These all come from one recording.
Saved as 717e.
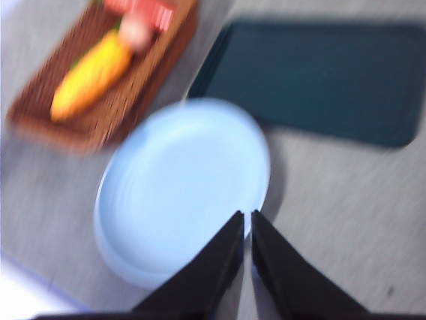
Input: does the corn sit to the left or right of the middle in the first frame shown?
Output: left
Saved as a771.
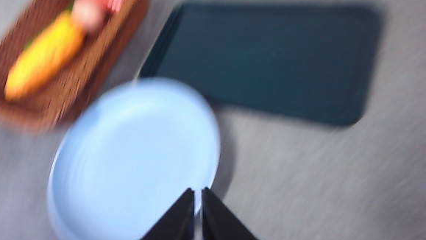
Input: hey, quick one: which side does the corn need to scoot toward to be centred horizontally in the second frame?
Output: right
